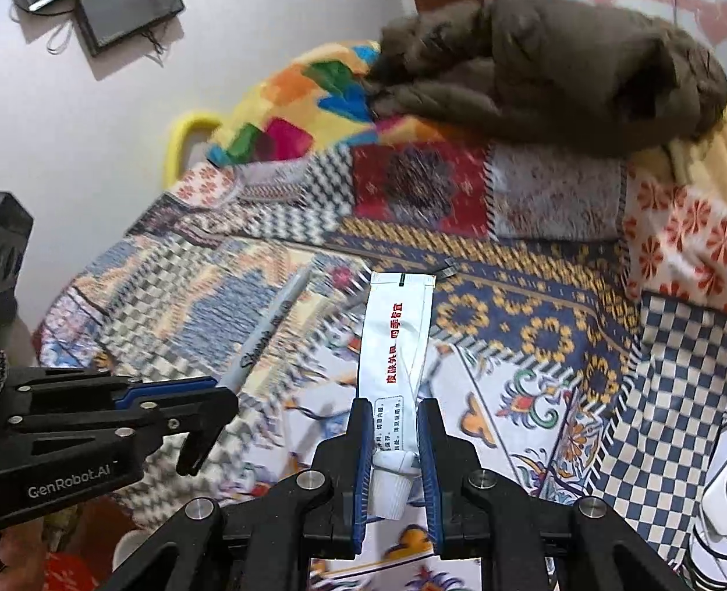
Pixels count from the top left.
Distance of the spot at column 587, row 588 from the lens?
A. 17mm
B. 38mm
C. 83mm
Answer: B
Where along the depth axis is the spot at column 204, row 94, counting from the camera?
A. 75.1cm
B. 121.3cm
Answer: B
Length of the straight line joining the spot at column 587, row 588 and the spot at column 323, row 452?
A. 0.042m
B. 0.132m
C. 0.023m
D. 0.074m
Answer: D
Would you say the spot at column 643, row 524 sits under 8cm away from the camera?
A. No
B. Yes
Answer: A
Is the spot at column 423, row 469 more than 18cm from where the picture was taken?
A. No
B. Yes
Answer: A
